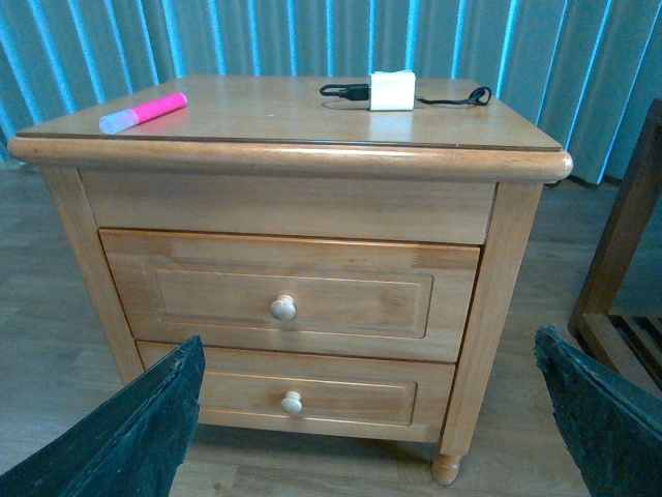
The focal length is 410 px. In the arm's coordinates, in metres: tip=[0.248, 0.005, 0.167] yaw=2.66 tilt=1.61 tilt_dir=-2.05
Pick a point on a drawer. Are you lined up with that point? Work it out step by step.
Drawer: at (207, 296)
Where the gripper would land if lowered vertically: below the picture
Gap right in the picture ≈ -0.146 m
Gap up in the picture ≈ 0.288 m
Picture right, in the arm's axes = (cos(yaw), sin(yaw)) = (cos(2.66), sin(2.66)) = (-0.886, 0.463)
Picture up, in the arm's axes = (-sin(yaw), cos(yaw)) = (-0.463, -0.886)
Move = gap right · picture right + gap up · picture up = -0.146 · (-0.886, 0.463) + 0.288 · (-0.463, -0.886) = (-0.004, -0.323) m
New position = tip + move = (0.248, 0.005) + (-0.004, -0.323) = (0.244, -0.318) m
Length of the move = √((-0.004)² + (-0.323)²) = 0.323 m
Lined up (within 0.02 m)? 0.323 ≥ 0.02, so no
